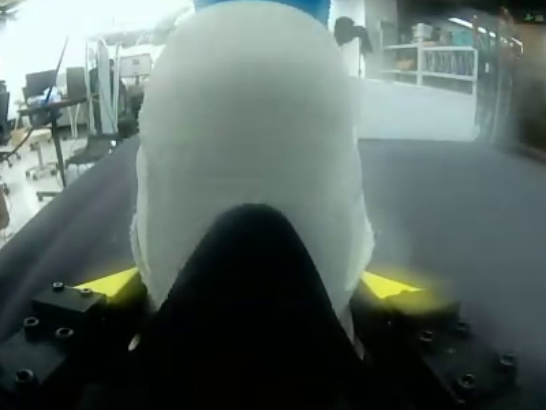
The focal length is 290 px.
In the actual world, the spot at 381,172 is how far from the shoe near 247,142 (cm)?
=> 27.2 centimeters
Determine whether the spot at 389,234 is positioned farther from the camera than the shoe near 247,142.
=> yes
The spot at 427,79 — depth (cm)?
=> 342.7 centimeters
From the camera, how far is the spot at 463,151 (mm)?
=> 422 millimeters
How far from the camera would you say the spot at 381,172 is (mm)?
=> 306 millimeters
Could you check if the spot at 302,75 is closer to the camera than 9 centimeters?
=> yes
